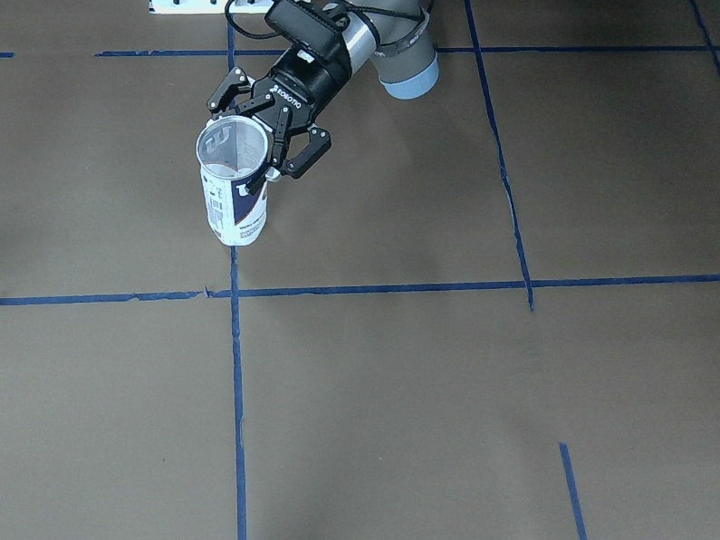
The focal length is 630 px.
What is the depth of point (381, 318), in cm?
83.3
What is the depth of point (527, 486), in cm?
74.8
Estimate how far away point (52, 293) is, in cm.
82.6
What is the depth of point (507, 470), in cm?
75.6
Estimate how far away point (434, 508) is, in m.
0.739
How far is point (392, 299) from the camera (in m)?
0.843
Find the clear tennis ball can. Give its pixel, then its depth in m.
(232, 149), 0.738 m
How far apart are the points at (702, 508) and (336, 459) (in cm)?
44.3
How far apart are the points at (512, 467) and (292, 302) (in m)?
0.334
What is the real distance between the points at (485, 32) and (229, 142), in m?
0.554
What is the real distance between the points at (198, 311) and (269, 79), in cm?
31.6
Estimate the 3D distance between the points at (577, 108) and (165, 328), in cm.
71.2
